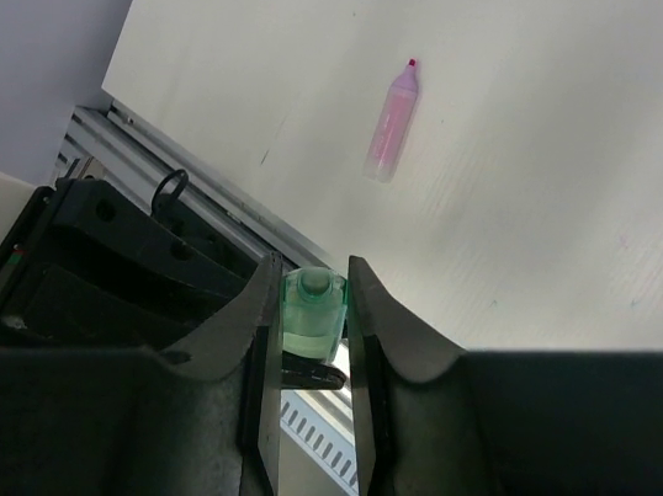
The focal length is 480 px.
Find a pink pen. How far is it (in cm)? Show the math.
Pixel: (404, 90)
Opposite edges: (375, 178), (413, 60)
Size in the image = √((413 - 375)² + (178 - 60)²) = 124 px
Physical size ≈ 10.2 cm
Distance from the camera = focal length × physical size / size in the image = 480 × 10.2 / 124 = 39.5 cm
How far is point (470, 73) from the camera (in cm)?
37.5
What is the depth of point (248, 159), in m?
0.486
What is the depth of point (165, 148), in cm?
56.1
